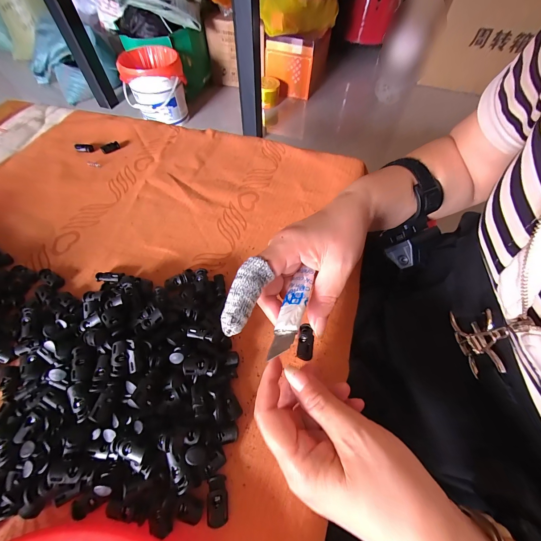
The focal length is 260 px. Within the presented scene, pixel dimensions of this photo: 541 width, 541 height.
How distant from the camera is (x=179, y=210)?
1.109ft

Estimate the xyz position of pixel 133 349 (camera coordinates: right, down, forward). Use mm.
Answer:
(-107, 62, 201)

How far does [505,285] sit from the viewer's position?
157 mm

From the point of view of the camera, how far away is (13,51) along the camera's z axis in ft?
5.261

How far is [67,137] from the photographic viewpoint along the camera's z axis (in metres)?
0.416

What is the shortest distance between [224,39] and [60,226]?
1568 mm

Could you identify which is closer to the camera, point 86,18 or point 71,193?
point 71,193

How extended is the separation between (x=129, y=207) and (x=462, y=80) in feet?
6.590

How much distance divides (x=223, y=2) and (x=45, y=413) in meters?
1.766

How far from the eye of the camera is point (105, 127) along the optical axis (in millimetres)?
433

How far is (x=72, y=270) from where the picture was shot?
0.937 ft

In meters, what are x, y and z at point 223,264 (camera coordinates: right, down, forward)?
(-0.053, -0.007, 0.290)

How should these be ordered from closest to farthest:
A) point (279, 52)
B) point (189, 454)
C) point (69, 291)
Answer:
point (189, 454) < point (69, 291) < point (279, 52)

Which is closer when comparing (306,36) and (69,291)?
(69,291)

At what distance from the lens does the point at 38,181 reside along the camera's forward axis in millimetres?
367

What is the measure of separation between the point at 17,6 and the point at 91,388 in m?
2.184

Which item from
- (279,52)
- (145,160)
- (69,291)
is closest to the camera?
(69,291)

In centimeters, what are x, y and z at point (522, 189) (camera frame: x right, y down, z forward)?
(15.4, -5.0, 15.7)

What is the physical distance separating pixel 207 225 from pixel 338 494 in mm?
281

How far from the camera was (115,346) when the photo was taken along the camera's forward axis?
0.206 meters

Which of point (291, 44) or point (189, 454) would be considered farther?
point (291, 44)

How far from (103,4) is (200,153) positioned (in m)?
1.626

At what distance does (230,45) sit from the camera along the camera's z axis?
138.6cm
